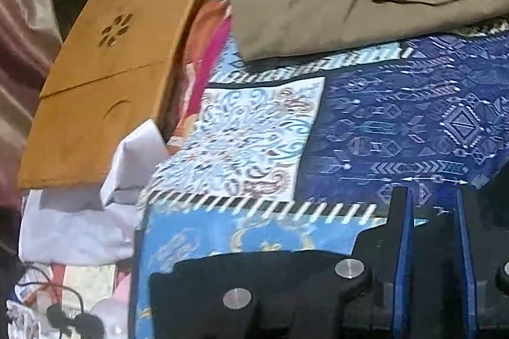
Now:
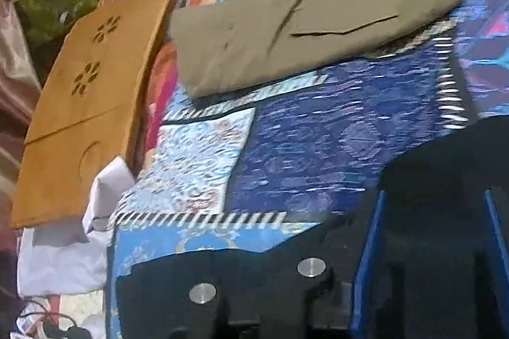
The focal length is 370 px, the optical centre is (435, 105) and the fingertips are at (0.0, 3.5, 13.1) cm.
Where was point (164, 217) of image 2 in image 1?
[215, 200]
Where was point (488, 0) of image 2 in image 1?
out of view
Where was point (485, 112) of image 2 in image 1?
out of view
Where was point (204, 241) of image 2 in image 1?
[268, 234]
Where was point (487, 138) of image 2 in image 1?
out of view
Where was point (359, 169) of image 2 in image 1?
[462, 158]
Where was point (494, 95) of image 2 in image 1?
out of view
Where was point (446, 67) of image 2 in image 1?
out of view
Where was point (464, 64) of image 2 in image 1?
out of view
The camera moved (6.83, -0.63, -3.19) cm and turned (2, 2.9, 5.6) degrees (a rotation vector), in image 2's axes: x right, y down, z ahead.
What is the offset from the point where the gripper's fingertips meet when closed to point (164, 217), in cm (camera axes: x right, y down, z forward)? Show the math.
Same point in image 1: (215, 200)
Lens distortion: too large to triangulate
Depth: about 22.2 cm
Right of the camera: about -21.2 cm
Down from the camera: about 8.8 cm
Offset = (right, down, depth) - fingertips = (-21.2, 8.8, 22.2) - (0.0, 3.5, 13.1) = (-21.2, 5.3, 9.1) cm
Is that point where the fingertips would close? no
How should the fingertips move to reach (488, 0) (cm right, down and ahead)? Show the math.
Same point in image 1: out of view, so can't triangulate
Depth: about 35.5 cm
Right of the camera: about 5.3 cm
Down from the camera: about -10.4 cm
Offset = (right, down, depth) - fingertips = (5.3, -10.4, 35.5) - (0.0, 3.5, 13.1) = (5.3, -13.9, 22.4) cm
Is that point where the fingertips would close? no
